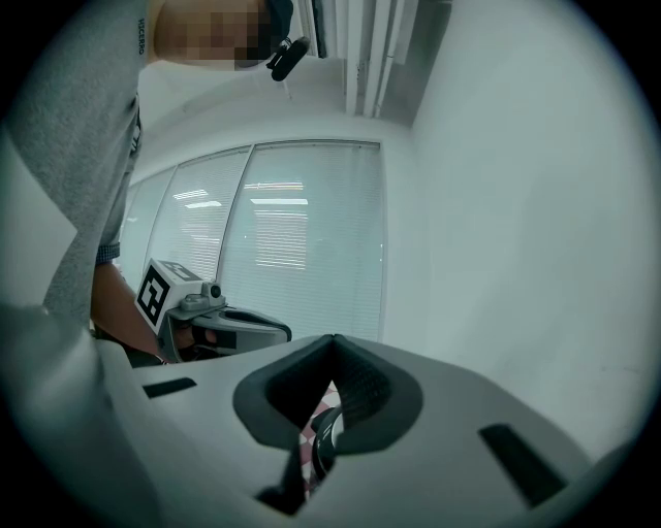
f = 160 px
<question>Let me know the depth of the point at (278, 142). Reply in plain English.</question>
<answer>About 42.4 inches.</answer>
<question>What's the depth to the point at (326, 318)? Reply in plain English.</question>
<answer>About 33.4 inches.</answer>
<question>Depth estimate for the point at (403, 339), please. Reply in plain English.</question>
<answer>It's roughly 30.6 inches from the lens.</answer>
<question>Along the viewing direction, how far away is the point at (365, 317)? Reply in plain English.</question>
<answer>33.0 inches, roughly.</answer>
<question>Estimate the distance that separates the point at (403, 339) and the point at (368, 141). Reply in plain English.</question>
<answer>54.9 inches or so.</answer>
